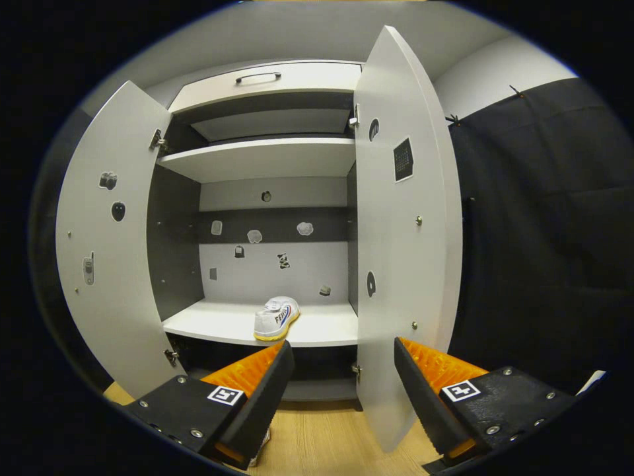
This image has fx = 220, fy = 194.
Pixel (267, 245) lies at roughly 65.7 centimetres from the camera.
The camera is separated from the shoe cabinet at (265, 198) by 65.6 centimetres.
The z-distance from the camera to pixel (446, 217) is 11.5 centimetres.
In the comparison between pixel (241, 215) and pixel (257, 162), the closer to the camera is pixel (257, 162).
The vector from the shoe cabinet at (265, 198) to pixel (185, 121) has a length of 40.3 centimetres.
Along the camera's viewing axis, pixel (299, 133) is 62.3 centimetres out.
